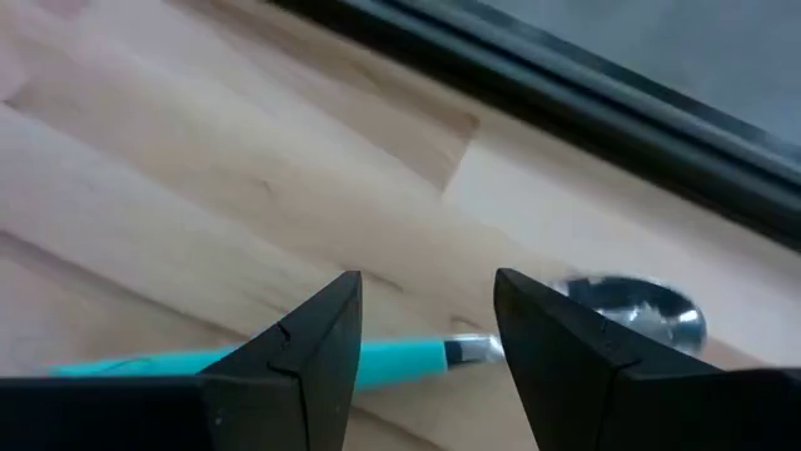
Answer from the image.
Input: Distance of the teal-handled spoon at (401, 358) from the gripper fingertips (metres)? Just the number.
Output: 0.026
